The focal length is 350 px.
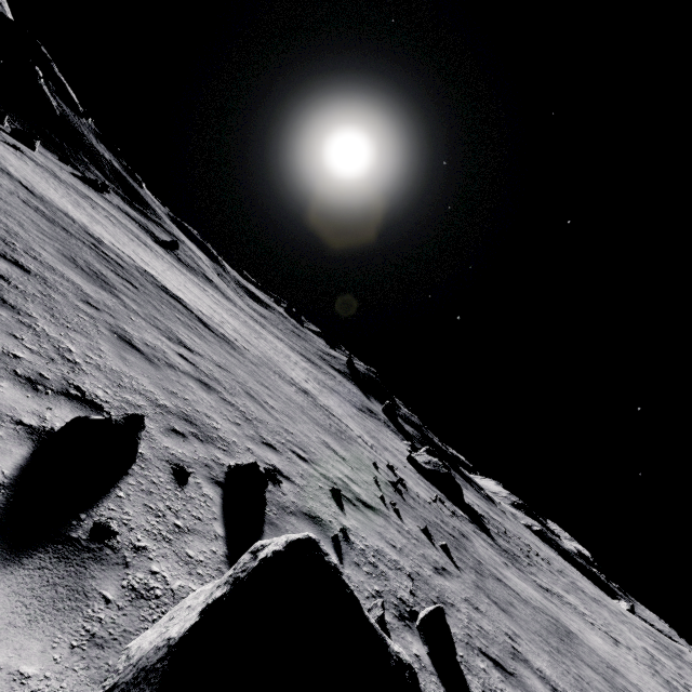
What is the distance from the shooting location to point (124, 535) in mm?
2922

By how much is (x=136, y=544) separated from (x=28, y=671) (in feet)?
3.84

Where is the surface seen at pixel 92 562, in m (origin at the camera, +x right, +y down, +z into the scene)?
(-1.84, 1.57, 2.51)

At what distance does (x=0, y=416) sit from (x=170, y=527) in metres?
1.78

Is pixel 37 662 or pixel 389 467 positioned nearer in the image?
pixel 37 662

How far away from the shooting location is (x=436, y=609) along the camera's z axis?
518 cm

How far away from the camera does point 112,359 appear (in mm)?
5762

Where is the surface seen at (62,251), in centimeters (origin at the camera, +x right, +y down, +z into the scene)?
(-758, -253, 923)

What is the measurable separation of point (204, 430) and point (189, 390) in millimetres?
1477

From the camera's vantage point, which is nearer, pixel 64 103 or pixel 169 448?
pixel 169 448

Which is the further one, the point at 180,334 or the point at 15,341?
the point at 180,334

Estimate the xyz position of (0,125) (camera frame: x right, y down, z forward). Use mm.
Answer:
(-30437, -19386, 30484)

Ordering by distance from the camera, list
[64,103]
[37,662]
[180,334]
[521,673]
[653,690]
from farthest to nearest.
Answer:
[64,103] → [653,690] → [180,334] → [521,673] → [37,662]

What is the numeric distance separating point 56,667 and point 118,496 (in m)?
1.53

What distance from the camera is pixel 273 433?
28.6ft

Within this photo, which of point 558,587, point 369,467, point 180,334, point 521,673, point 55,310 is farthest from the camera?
point 558,587

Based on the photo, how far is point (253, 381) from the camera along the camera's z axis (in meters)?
12.6

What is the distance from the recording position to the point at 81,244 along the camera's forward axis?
11.6 metres

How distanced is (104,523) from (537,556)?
44836 mm

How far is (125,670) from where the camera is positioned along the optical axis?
1964 millimetres

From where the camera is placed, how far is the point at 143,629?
2.37m

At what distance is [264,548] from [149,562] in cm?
139

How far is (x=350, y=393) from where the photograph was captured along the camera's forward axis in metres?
58.4
